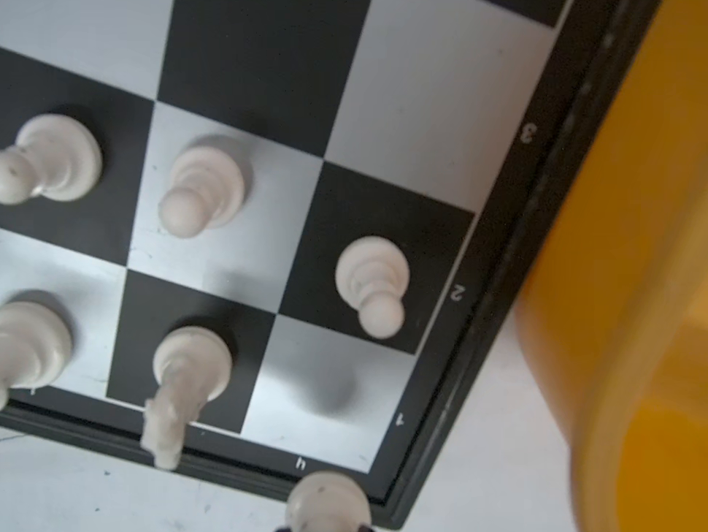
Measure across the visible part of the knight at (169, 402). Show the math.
Real span ≈ 2.9 cm
Opposite edges: (142, 446), (213, 332)
Apparent span = √((213 − 142)² + (446 − 332)²) = 134 px
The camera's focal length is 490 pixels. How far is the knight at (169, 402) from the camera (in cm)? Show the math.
Depth = focal length × real span ÷ apparent span = 490 × 2.9 ÷ 134 = 10.6 cm
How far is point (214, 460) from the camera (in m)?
0.130
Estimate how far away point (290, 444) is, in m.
0.130
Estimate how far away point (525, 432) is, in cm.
15.2
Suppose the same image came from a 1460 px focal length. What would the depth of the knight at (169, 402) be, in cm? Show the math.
Depth = focal length × real span ÷ apparent span = 1460 × 2.9 ÷ 134 = 31.6 cm
